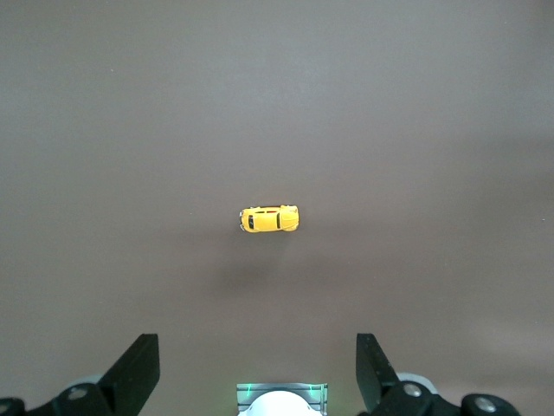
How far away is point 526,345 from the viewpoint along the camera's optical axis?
27.43 inches

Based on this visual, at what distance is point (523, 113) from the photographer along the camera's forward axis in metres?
0.60

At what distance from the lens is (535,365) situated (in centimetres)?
70.7

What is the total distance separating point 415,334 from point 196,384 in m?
0.48

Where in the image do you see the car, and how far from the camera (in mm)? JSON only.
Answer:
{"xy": [269, 219], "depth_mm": 603}

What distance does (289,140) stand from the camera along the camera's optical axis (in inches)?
23.91

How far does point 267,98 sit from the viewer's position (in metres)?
0.59

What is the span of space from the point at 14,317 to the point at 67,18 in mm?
586

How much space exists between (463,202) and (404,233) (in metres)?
0.12

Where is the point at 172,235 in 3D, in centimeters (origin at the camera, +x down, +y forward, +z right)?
(4.5, 64.6, -20.6)

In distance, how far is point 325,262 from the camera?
2.158ft

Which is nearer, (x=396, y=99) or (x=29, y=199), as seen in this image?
(x=396, y=99)

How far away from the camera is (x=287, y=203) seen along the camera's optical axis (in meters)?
0.63

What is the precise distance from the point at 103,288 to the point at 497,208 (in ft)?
2.58

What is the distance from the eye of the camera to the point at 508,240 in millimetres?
648

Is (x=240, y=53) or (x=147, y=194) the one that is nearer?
(x=240, y=53)

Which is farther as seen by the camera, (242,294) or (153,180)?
(242,294)

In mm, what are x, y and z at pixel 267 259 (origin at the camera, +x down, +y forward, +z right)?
(93, 657, -25)
